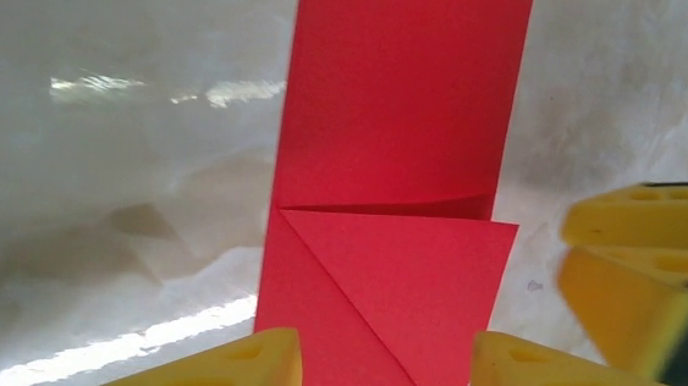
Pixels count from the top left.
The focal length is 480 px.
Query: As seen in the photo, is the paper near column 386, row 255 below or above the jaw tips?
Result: above
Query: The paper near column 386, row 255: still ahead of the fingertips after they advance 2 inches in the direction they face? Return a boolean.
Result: true
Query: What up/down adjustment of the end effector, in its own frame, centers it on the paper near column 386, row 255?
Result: 0.8 inches down
